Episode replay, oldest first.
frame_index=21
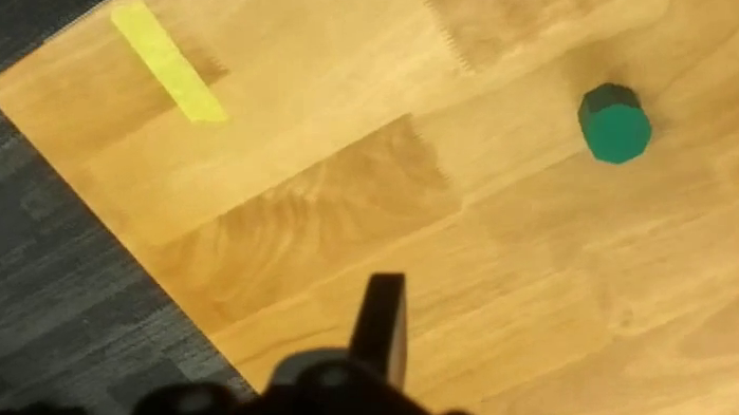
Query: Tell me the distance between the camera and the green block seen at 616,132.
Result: 43.7 centimeters
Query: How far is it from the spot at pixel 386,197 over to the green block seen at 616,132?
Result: 16.3 centimeters
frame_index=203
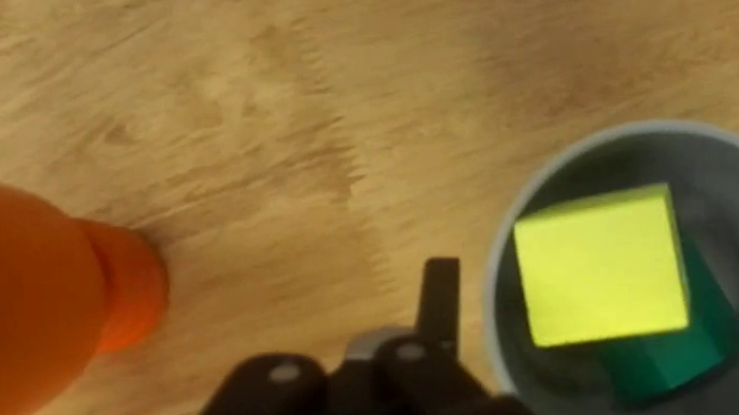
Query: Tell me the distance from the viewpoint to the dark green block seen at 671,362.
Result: 19.8 centimeters
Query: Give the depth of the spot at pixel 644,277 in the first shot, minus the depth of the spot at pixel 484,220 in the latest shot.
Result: 29.1 centimeters
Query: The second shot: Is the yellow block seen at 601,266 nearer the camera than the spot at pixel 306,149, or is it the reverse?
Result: the yellow block seen at 601,266
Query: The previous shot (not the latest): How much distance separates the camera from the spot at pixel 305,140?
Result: 51.5 centimeters
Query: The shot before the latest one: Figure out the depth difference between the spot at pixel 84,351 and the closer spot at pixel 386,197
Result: 113.2 centimeters
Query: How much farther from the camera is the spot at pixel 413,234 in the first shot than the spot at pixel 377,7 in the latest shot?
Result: 29.8 centimeters
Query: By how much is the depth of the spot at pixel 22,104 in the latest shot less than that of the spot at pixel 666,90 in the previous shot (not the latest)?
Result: 21.0 centimeters
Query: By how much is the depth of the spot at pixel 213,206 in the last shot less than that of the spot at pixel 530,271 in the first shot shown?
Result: 29.2 centimeters
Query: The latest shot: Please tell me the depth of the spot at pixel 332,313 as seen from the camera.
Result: 24.0 centimeters
